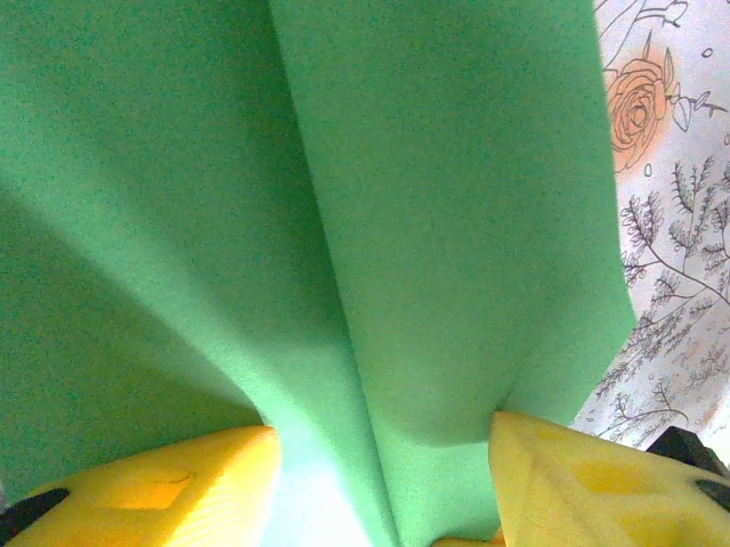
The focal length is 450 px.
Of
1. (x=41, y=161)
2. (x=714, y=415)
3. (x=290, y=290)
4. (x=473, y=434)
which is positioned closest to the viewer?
(x=41, y=161)

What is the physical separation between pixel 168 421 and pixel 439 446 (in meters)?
0.060

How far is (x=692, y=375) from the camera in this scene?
21.1cm

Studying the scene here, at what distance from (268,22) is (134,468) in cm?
7.2

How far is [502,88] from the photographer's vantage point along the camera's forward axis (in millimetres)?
78

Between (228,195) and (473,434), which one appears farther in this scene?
(473,434)

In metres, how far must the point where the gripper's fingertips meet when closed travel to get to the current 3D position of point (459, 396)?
0.020

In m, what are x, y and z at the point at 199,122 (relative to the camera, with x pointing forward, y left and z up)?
(0.064, 0.025, 0.022)

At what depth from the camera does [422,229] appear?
0.271 ft

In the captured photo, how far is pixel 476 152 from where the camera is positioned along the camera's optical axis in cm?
8.0

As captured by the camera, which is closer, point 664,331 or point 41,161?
point 41,161

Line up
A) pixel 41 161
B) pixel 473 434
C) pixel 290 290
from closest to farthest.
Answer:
pixel 41 161, pixel 290 290, pixel 473 434

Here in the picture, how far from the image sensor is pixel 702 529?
2.13 inches

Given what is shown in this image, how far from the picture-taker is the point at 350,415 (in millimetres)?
101

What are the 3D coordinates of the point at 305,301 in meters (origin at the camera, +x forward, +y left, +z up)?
(0.083, 0.012, -0.005)

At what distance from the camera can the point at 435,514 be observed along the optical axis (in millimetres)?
119

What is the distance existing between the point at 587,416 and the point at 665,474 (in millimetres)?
115

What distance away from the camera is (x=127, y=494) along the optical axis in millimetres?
66

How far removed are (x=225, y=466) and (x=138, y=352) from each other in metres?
0.023

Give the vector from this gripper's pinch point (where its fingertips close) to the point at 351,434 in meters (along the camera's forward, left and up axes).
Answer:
(0.010, 0.006, -0.003)

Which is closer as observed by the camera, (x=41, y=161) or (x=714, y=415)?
(x=41, y=161)

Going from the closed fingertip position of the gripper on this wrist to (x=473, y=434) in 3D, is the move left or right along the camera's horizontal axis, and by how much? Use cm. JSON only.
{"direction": "right", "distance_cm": 2.3}

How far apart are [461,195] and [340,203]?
0.075ft

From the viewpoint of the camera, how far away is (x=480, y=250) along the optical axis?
89 mm

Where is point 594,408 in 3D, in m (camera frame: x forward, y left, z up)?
(0.169, -0.086, -0.051)

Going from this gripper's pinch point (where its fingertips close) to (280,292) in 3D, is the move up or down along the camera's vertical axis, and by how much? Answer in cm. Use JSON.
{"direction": "up", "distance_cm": 3.1}
